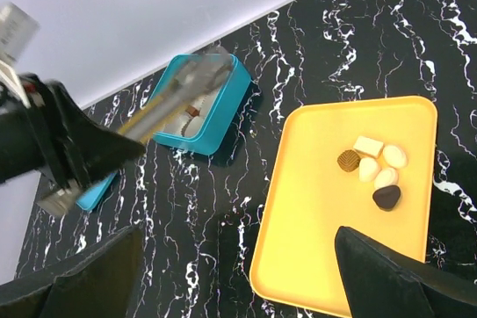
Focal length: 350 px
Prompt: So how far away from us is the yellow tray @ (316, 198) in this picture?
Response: 49.6 cm, roughly.

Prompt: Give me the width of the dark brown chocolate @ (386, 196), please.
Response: That'd be about 3.1 cm.

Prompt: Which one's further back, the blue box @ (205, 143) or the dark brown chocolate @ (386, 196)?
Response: My answer is the blue box.

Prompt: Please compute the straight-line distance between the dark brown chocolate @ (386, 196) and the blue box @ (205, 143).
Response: 32.2 cm

